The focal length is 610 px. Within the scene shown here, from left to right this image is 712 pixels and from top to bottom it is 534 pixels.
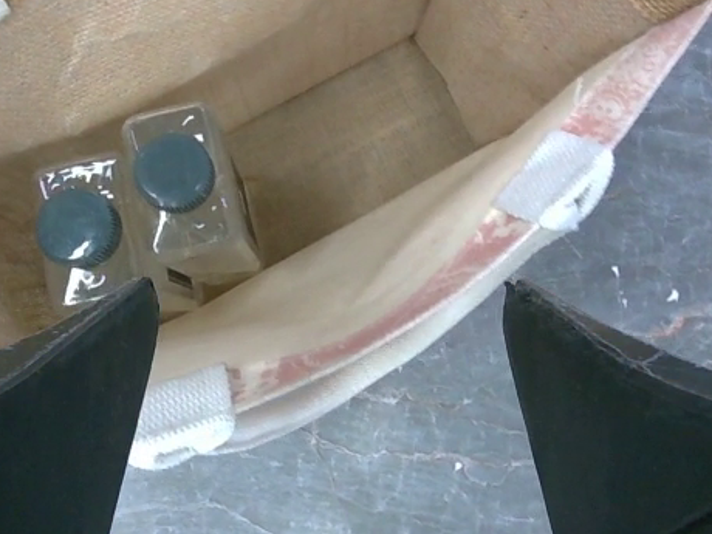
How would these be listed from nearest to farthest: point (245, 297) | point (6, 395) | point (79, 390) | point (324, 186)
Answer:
point (6, 395) < point (79, 390) < point (245, 297) < point (324, 186)

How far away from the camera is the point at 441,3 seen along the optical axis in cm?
36.0

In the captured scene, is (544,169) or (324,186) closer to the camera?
(544,169)

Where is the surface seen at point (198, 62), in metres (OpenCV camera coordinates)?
(-0.081, -0.105, 0.302)

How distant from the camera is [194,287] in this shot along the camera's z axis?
1.282 ft

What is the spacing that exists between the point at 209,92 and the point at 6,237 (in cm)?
15.1

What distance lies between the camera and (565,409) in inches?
4.47

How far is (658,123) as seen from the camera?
0.476 m

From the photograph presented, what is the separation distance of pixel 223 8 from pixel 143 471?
1.026 feet

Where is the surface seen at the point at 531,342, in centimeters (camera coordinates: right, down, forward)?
(3.8, 1.6, 13.2)

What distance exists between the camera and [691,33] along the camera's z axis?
0.209 meters

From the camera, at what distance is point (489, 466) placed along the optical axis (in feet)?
1.440

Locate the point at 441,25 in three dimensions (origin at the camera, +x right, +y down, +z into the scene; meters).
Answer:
(0.053, -0.150, 0.369)

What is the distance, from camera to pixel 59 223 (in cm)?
25.8

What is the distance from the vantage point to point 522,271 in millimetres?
456

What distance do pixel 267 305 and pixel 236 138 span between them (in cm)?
15.5

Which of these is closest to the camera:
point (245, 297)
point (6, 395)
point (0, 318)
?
point (6, 395)

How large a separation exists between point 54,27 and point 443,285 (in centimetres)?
19.2

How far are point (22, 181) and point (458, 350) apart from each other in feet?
0.998

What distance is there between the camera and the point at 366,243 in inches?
13.99

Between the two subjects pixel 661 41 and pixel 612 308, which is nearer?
pixel 661 41

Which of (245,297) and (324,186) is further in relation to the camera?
(324,186)

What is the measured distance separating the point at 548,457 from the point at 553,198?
107 mm
